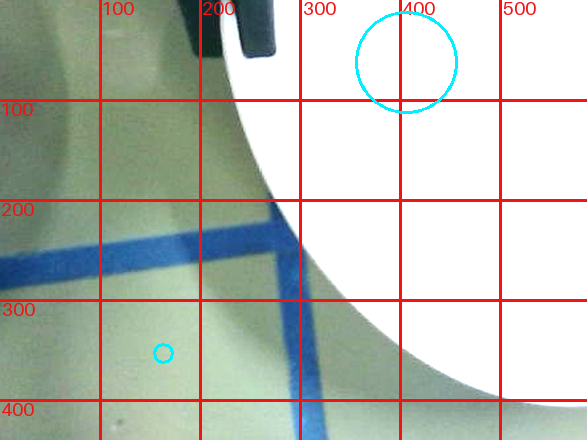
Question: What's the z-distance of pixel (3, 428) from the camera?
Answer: The depth is 18.3 cm.

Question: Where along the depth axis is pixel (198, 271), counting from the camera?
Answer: I'd say 19.8 cm.

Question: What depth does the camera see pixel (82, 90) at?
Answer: That's 20.3 cm.

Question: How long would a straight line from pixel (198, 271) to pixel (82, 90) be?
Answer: Looks like 7.1 cm.

